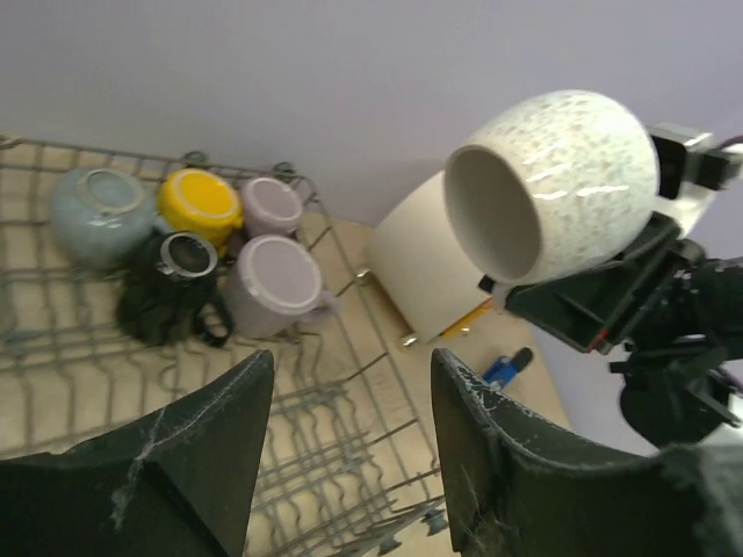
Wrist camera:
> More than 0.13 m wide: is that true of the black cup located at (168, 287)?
no
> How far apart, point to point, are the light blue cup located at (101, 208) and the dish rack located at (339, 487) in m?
0.379 m
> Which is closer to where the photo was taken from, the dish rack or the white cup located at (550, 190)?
the white cup
